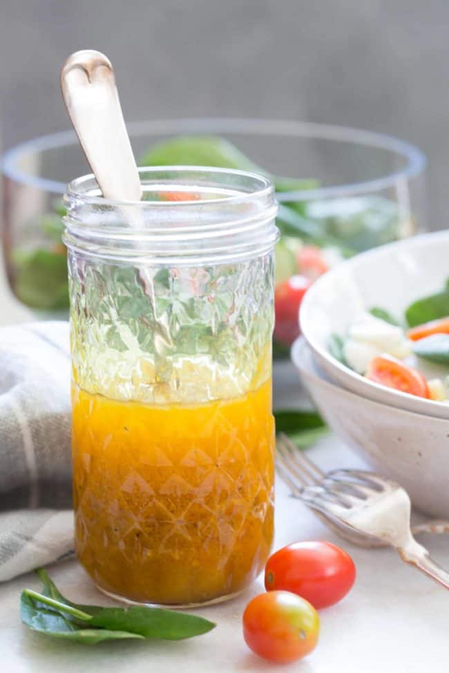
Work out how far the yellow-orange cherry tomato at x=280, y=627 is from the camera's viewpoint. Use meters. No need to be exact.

0.47 m

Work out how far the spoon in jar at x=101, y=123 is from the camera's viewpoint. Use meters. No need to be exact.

0.48 m

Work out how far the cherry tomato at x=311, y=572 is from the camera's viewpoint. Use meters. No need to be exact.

0.50 m

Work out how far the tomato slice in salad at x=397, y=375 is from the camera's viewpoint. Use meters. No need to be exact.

0.56 m

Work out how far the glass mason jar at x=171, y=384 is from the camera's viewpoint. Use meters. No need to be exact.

0.49 m

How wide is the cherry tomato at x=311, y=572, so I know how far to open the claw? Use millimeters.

20 mm

